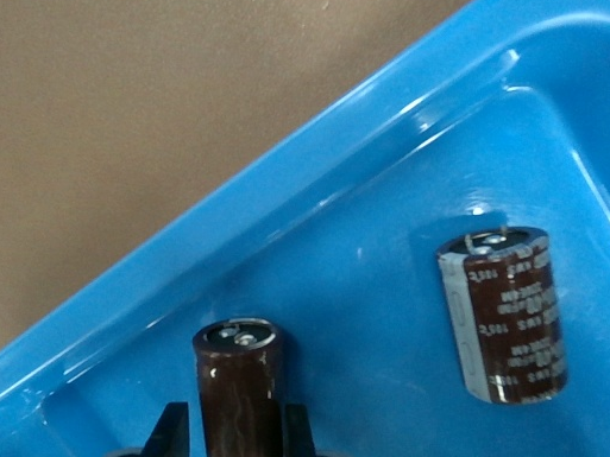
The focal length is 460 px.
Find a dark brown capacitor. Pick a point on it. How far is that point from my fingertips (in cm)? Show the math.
Where the fingertips would meet: pixel (234, 446), depth ≈ 16.4 cm
Dark brown capacitor: pixel (239, 350), depth ≈ 13.7 cm
Ahead = object depth - fingertip depth = 13.7 - 16.4 = -2.7 cm
Right of the fingertips ≈ 0.3 cm
Down from the fingertips ≈ -3.9 cm
Total distance = √(ahead² + right² + down²) = √((-2.7)² + 0.3² + (-3.9)²) = 4.8 cm
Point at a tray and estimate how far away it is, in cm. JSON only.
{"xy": [503, 121], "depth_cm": 13.7}
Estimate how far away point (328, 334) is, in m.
0.16
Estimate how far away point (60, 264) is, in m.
0.17
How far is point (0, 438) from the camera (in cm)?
16.9
